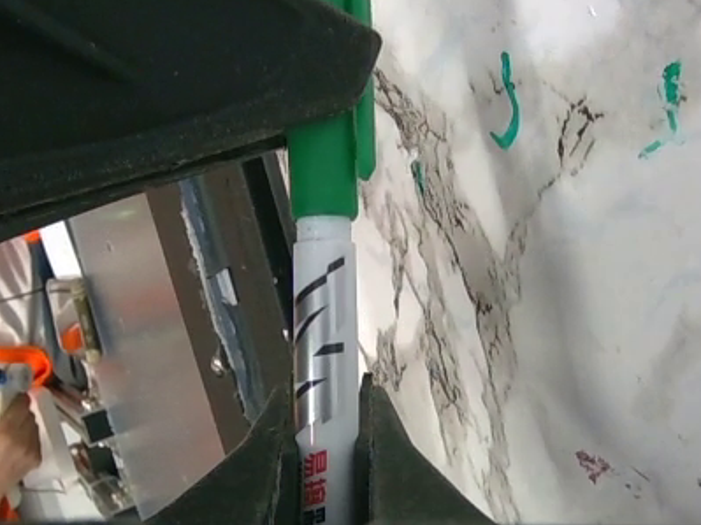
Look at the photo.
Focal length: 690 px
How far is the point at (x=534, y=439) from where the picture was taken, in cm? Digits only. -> 15.6
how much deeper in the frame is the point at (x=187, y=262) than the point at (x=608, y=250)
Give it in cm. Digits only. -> 21.4
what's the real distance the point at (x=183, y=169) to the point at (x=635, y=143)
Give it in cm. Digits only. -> 7.4
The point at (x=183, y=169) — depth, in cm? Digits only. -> 10.9
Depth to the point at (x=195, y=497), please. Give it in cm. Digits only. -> 8.4
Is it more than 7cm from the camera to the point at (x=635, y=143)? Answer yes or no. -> yes
